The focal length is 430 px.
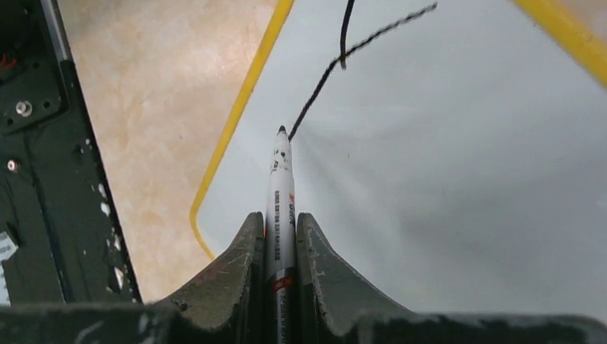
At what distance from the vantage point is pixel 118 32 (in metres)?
0.387

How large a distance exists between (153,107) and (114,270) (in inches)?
5.76

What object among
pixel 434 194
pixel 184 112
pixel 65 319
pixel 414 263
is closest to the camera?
pixel 65 319

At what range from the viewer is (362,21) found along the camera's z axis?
14.8 cm

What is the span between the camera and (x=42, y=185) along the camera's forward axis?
0.385 m

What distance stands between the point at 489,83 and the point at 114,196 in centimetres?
33.7

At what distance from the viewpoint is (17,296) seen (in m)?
0.379

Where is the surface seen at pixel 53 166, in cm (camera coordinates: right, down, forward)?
(-22.7, -0.5, 38.5)

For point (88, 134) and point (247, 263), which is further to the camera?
point (88, 134)

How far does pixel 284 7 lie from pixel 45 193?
32.4cm

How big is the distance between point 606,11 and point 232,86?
293 mm

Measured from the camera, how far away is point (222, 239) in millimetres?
303

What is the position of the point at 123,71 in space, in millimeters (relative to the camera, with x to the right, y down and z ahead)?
(-163, -91, 383)

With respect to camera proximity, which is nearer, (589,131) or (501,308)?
(589,131)

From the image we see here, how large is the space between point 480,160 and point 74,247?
14.12 inches

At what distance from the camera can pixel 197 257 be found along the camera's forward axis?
1.181 ft

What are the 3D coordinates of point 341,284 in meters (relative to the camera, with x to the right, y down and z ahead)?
(0.007, 0.022, 0.084)

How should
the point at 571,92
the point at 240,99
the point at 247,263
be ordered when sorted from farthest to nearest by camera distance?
the point at 240,99 > the point at 571,92 > the point at 247,263

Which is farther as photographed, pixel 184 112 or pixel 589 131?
pixel 184 112

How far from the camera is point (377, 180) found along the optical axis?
0.583 ft

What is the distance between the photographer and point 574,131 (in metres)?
0.117

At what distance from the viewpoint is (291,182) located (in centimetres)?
15.5

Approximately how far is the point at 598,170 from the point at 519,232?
0.035 metres
